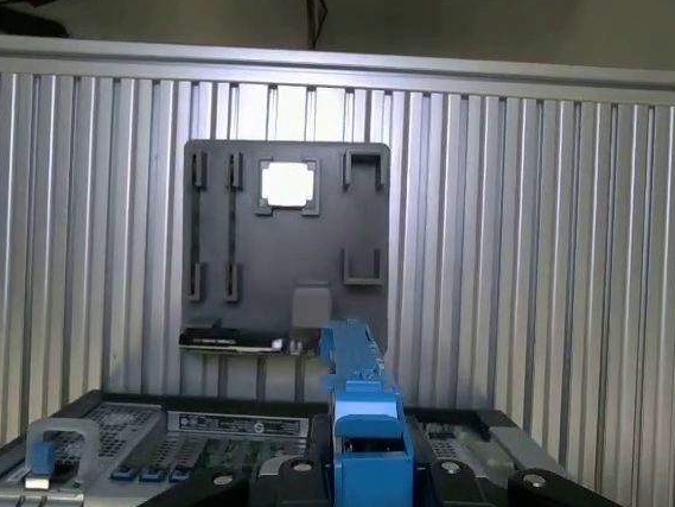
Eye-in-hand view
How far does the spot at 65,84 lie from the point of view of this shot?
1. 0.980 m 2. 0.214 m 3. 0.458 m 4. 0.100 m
3
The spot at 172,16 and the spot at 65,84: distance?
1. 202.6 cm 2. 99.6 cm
2
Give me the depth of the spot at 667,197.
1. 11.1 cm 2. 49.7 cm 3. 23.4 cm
2
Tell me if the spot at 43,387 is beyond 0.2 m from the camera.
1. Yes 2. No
1
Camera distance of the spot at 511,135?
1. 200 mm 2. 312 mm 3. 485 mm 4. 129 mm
3
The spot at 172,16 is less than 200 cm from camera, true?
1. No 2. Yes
2
